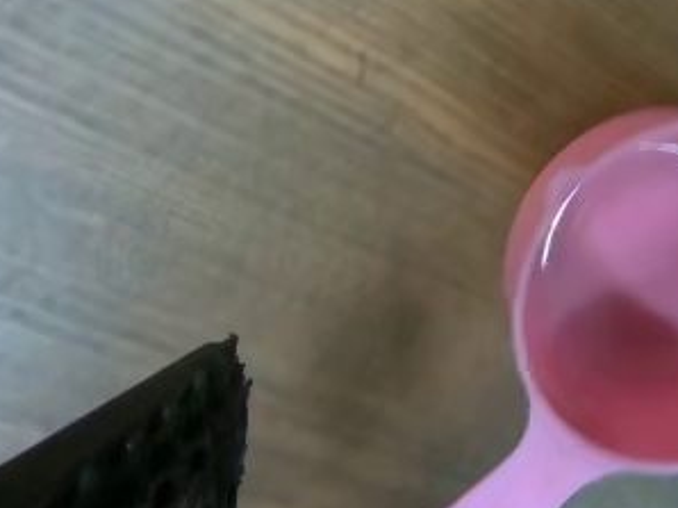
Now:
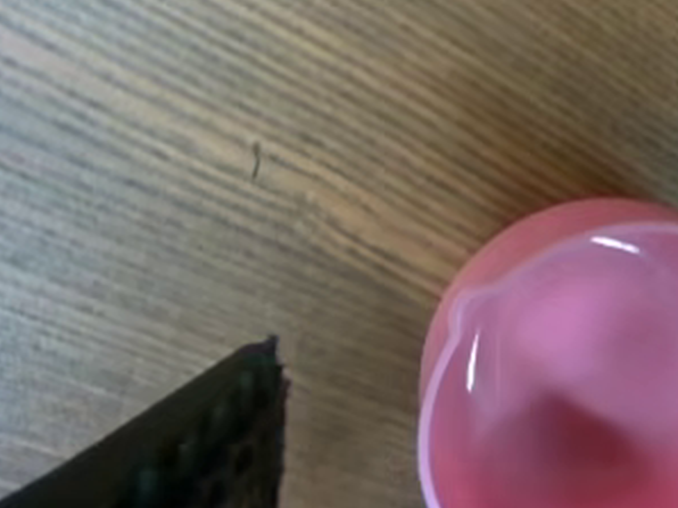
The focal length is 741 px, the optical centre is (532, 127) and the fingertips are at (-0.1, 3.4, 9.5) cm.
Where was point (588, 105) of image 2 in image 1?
[658, 26]
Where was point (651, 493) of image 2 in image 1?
out of view
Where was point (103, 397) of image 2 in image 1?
[222, 275]
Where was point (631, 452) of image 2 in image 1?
out of view
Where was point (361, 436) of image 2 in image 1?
[446, 323]
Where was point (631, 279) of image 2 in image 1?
out of view
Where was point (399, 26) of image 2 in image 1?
out of view
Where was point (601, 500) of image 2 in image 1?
[660, 389]
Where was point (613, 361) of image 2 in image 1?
[673, 263]
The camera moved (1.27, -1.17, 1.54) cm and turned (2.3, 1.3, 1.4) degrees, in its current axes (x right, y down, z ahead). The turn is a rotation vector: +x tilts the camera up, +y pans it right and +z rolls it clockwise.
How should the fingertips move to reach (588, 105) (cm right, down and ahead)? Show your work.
Match in image 1: (658, 26)
Lens distortion: small
With the camera's turn undone = (658, 26) rotated by (-2.3, -1.3, -1.4) degrees = (638, 54)
Shift in y = 54 − 105 = -51 px
Pixels from centre = 54 − 127 = -73 px
Depth = (focal length × move down − pixels from centre × move ahead) ÷ shift = (741 × (-1.17) − (-73) × 1.54) ÷ (-51) = (-866.97 − (-112.42)) ÷ (-51) = -754.55 ÷ (-51) = 14.8 cm
Right of the camera = (x − centre x) × depth ÷ focal length = (588 − 532) × 14.8 ÷ 741 = 1.1 cm
Down from the camera = (y − centre y) × depth ÷ focal length = (105 − 127) × 14.8 ÷ 741 = -0.4 cm
Offset = (right, down, depth) − fingertips = (1.1, -0.4, 14.8) − (-0.1, 3.4, 9.5) = (1.2, -3.8, 5.3) cm
Between the fingers? no
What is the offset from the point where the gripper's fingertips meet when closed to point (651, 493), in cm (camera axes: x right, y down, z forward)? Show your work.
Match in image 1: out of view, so can't triangulate
Depth ≈ 15.2 cm
Right of the camera = (x − centre x) × depth ÷ focal length = (651 − 532) × 15.2 ÷ 741 = 2.4 cm
Down from the camera = (y − centre y) × depth ÷ focal length = (493 − 127) × 15.2 ÷ 741 = 7.5 cm
Offset = (right, down, depth) − fingertips = (2.4, 7.5, 15.2) − (-0.1, 3.4, 9.5) = (2.5, 4.1, 5.7) cm
Between the fingers? no
